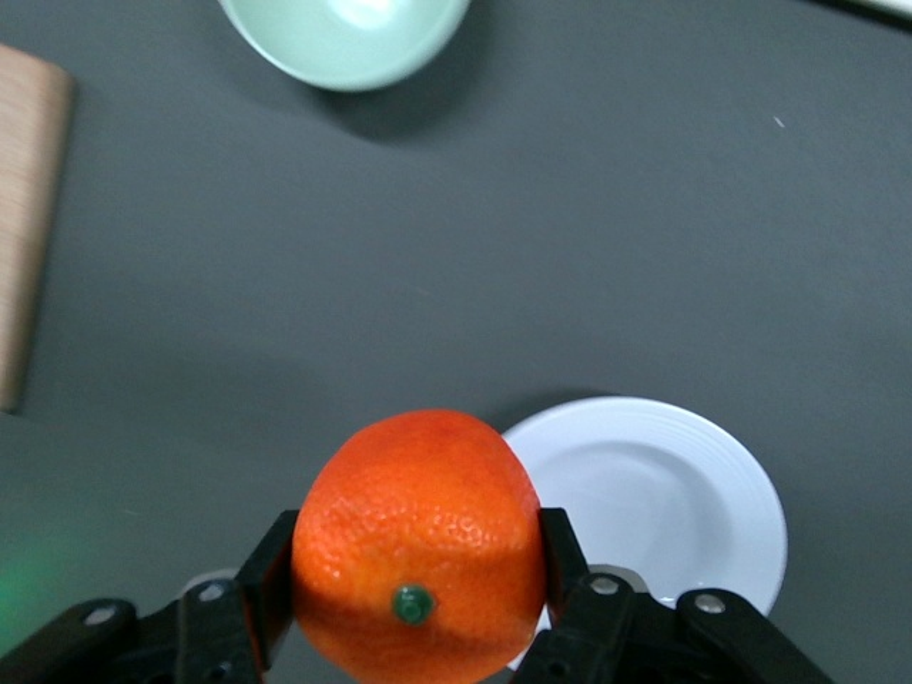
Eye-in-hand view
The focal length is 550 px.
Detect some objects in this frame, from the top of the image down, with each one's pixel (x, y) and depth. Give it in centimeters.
1. light green bowl: [332, 44]; 32.0 cm
2. wooden cutting board: [36, 96]; 33.8 cm
3. white plate: [659, 490]; 37.5 cm

